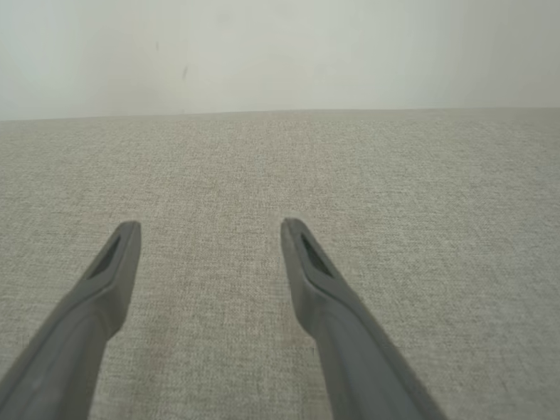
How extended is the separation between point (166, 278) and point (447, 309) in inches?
4.49

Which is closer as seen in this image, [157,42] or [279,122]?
[279,122]

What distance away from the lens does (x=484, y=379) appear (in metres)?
0.123

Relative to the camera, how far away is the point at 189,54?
0.443 m

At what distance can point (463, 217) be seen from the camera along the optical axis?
0.620ft

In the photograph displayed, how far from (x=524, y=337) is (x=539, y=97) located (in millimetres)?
461

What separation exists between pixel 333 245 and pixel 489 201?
9.4cm

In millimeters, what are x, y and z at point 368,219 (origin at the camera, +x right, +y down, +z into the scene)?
(43, 5, 184)

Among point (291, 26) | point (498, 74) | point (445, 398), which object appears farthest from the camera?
point (498, 74)

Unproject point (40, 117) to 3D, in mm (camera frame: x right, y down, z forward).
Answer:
(-362, -143, 481)

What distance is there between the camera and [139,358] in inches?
4.64

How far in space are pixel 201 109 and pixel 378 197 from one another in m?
0.355

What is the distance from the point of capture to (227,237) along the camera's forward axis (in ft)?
0.555

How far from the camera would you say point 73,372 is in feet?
0.193

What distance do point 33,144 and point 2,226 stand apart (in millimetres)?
122

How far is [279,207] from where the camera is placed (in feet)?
0.621

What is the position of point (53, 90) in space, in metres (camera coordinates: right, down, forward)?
(-0.325, -0.175, 0.460)

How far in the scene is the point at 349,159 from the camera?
0.777 ft

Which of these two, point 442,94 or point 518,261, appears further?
point 442,94

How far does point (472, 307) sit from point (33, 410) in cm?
14.8

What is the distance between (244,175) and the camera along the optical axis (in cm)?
21.5

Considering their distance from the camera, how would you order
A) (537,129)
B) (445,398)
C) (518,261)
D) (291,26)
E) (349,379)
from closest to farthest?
(349,379) → (445,398) → (518,261) → (537,129) → (291,26)

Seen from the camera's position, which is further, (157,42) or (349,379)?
(157,42)
